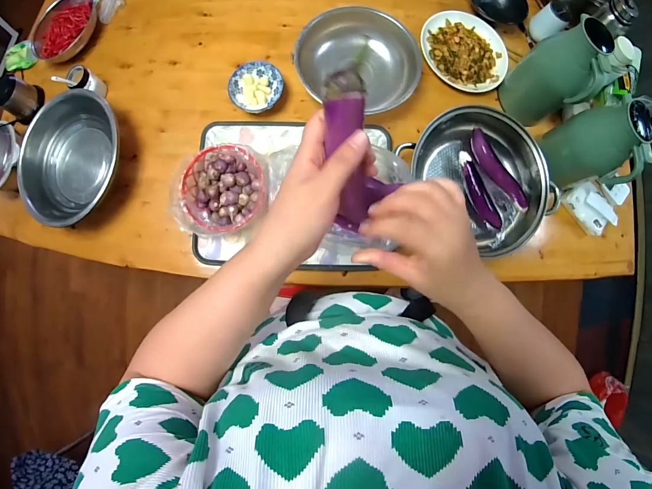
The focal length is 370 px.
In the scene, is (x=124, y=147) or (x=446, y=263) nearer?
(x=446, y=263)

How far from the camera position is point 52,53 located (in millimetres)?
681

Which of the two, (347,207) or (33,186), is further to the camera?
(33,186)

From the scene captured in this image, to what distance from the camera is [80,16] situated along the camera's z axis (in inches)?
26.61

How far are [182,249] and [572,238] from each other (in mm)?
886

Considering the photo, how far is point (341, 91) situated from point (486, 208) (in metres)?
0.54

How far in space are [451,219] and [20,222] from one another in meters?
0.89

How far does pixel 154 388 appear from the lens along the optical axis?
30.7 centimetres

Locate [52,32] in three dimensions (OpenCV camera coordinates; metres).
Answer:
(-0.791, -0.545, 0.688)

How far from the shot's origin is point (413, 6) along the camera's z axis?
0.74 meters

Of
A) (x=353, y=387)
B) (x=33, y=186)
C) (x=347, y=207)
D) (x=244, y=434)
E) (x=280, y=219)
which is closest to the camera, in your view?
(x=244, y=434)

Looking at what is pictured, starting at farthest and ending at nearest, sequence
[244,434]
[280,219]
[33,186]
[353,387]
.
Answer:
[33,186], [280,219], [353,387], [244,434]

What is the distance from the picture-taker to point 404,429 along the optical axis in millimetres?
239

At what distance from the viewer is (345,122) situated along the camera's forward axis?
0.28 m

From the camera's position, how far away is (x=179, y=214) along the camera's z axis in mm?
625

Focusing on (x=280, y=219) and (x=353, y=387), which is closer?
(x=353, y=387)

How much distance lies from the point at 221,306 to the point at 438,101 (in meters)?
0.65

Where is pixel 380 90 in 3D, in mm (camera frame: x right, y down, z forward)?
(116, -323, 721)

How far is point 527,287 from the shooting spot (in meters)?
1.48

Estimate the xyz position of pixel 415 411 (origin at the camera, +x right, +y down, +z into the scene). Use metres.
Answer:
(0.064, 0.126, 0.248)

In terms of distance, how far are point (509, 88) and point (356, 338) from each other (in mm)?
682

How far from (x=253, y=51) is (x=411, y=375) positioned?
740 millimetres

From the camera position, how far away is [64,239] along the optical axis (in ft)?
2.27
